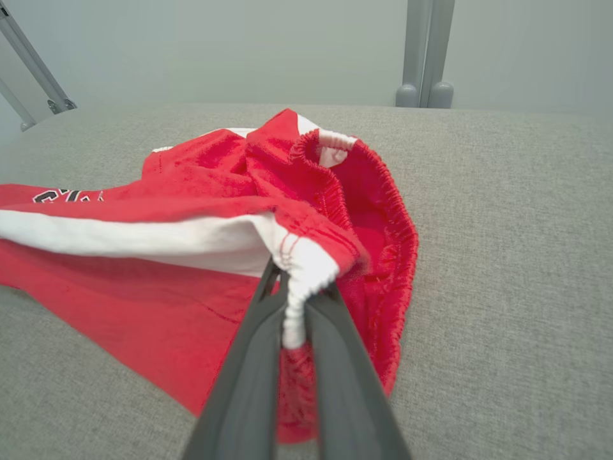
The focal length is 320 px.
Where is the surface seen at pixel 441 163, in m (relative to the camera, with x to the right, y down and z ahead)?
(0.105, -0.052, 0.252)

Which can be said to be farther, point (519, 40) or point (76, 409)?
point (519, 40)

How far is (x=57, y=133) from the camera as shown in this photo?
16.16 inches

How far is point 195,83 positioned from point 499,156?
0.62 meters

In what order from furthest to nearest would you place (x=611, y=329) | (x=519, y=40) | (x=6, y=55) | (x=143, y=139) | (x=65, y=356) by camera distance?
(x=6, y=55) → (x=519, y=40) → (x=143, y=139) → (x=65, y=356) → (x=611, y=329)

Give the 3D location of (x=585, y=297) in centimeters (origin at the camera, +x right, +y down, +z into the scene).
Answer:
(14.8, 3.6, 17.2)

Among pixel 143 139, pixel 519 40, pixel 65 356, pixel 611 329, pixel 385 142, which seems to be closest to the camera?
pixel 611 329

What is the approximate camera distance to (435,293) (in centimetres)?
18.2

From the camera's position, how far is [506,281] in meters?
0.18

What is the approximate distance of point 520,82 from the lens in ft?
1.59

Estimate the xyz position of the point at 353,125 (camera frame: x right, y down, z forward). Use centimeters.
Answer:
(4.5, -10.0, 30.6)

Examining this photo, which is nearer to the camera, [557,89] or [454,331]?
[454,331]

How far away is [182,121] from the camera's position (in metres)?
0.37

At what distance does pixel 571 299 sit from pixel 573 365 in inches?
1.43

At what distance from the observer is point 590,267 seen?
182 millimetres

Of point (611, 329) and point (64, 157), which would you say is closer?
point (611, 329)

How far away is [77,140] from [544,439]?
0.51 meters

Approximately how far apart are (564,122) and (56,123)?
61.9 cm

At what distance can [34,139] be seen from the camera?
1.354 ft

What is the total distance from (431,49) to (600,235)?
41.5 cm

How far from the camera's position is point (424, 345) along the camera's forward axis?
0.542ft

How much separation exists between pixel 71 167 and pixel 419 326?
39.0cm

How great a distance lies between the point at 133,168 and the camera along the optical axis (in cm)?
31.3
